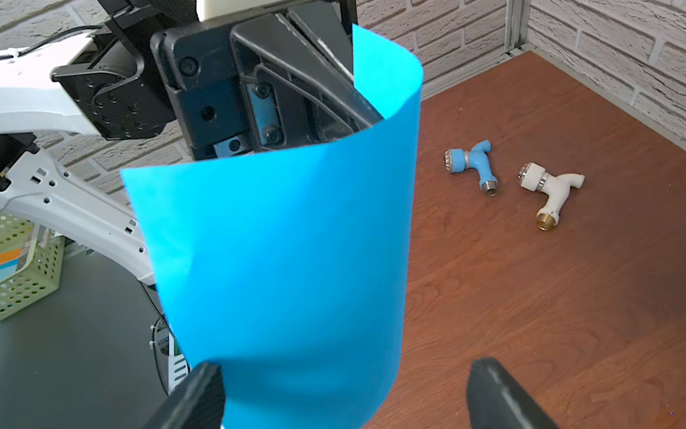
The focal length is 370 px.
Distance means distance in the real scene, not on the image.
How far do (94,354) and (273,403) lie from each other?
0.67 metres

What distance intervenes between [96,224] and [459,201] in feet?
1.68

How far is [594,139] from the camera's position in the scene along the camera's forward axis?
0.60 metres

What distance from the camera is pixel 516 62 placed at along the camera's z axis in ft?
2.46

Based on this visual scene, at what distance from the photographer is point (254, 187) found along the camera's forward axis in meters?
0.07

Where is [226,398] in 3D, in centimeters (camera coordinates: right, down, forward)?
(-3.0, 4.4, 10.1)

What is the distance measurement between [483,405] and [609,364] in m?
0.45

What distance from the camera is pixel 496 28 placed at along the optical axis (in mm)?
798

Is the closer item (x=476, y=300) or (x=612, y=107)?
(x=476, y=300)

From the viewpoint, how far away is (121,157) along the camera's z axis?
72.3cm

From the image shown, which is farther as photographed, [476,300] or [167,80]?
[476,300]

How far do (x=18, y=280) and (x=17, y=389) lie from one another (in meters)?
0.17

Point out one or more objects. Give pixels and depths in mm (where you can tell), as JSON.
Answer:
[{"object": "small blue tap-shaped fitting", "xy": [477, 161], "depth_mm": 613}, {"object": "square paper", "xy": [294, 247]}, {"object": "small white tap-shaped fitting", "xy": [550, 191], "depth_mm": 547}]

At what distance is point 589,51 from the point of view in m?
0.66

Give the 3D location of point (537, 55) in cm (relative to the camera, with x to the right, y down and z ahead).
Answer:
(41.1, -31.3, 74.3)

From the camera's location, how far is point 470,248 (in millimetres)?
555

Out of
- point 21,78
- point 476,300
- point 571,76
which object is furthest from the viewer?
point 571,76

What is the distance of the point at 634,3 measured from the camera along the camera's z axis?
21.39 inches
